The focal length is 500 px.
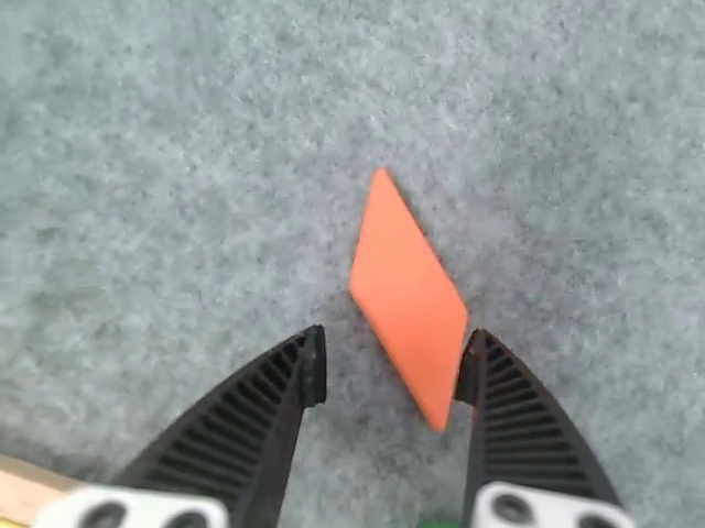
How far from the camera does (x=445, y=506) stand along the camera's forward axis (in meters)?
0.146

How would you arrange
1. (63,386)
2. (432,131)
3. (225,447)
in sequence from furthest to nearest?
1. (432,131)
2. (63,386)
3. (225,447)

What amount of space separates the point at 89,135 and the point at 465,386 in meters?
0.120

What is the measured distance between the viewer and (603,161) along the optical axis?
0.556 feet

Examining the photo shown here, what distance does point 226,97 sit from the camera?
14.6 centimetres

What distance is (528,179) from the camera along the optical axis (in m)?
0.163

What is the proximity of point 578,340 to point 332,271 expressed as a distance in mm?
83

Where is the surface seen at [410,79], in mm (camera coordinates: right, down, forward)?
(15, -59, 158)

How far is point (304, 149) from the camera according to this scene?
0.149 meters

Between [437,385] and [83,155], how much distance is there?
0.381ft

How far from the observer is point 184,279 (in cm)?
13.8

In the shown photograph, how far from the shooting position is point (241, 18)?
149mm

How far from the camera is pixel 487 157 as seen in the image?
0.528ft

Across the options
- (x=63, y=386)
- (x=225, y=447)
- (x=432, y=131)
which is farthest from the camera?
(x=432, y=131)

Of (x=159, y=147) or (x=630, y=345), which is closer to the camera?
(x=159, y=147)

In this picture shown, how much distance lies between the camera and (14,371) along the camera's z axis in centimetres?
12.8

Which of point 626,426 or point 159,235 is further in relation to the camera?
point 626,426

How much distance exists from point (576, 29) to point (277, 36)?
10.3 centimetres

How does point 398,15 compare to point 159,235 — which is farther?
point 398,15

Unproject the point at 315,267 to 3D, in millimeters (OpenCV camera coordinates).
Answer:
(-14, 1, 146)

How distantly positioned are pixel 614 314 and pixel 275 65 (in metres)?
0.133

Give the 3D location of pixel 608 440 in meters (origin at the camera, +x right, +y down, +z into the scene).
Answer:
(0.078, 0.056, 0.159)

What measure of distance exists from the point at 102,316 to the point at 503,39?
0.493 feet
